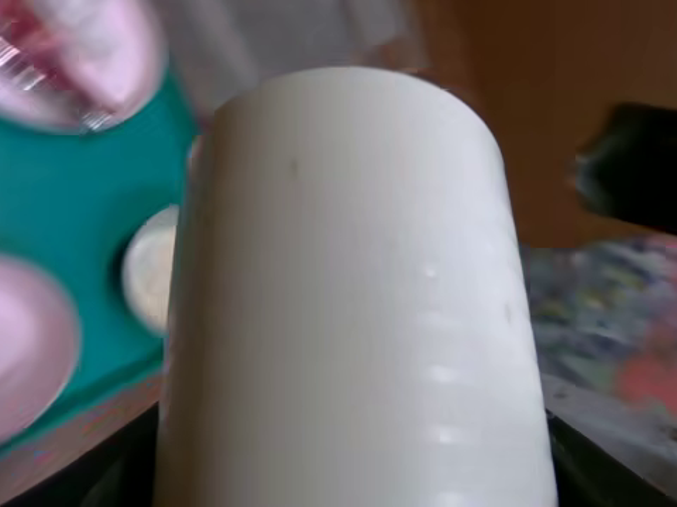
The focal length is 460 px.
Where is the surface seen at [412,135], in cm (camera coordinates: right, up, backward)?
(1.2, 1.9, -7.4)

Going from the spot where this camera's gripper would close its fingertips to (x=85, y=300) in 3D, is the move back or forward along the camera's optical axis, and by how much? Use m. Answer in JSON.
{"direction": "forward", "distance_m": 0.287}

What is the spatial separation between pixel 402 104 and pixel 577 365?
117.8 centimetres

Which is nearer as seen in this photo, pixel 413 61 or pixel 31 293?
pixel 31 293

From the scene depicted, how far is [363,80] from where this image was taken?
7.5 cm

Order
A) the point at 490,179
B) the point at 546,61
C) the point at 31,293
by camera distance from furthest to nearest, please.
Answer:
1. the point at 546,61
2. the point at 31,293
3. the point at 490,179

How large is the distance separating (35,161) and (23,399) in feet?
0.60

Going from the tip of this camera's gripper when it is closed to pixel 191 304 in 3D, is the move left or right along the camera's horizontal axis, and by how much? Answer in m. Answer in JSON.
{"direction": "left", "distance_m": 0.025}

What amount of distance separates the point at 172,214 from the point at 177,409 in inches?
15.25

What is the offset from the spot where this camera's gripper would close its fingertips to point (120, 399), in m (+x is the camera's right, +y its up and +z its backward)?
(-0.188, -0.091, -0.299)

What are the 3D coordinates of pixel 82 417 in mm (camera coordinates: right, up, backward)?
(-206, -132, -372)

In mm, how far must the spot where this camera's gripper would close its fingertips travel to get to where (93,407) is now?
360

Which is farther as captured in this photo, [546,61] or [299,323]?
[546,61]

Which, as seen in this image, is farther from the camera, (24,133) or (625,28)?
(625,28)

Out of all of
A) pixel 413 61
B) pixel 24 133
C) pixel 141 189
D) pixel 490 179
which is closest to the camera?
pixel 490 179

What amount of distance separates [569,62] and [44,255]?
886 millimetres

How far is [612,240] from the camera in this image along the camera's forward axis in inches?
36.33

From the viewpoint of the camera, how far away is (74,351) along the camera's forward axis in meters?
0.33

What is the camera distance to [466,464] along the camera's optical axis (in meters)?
0.06

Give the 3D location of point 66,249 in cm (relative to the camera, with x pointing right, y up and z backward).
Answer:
(-22.1, 0.3, -37.7)

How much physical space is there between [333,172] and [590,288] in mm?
1074

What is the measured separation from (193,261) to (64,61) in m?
0.38

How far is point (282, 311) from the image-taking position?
0.06 metres

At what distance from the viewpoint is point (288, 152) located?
0.07 meters

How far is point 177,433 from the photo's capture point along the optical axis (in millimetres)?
66

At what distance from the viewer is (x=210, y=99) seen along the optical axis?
488mm

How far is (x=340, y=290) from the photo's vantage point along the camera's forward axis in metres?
0.06
